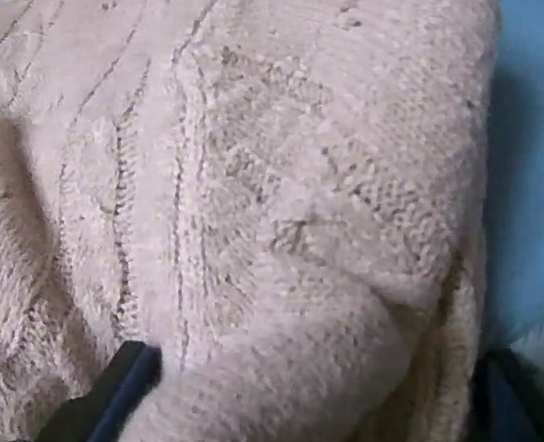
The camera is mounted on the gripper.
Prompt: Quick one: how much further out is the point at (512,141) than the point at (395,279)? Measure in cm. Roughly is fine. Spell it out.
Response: Five centimetres

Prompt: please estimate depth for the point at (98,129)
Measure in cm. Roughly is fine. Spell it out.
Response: Thirteen centimetres

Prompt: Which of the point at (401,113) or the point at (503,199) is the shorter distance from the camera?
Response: The point at (401,113)

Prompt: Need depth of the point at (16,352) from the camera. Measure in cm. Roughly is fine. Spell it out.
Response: Eleven centimetres

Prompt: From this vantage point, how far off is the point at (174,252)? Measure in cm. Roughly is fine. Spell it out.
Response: Ten centimetres

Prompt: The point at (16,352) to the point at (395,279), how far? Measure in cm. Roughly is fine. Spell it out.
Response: Nine centimetres

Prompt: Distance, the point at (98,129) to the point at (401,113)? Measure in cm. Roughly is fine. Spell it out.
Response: Eight centimetres

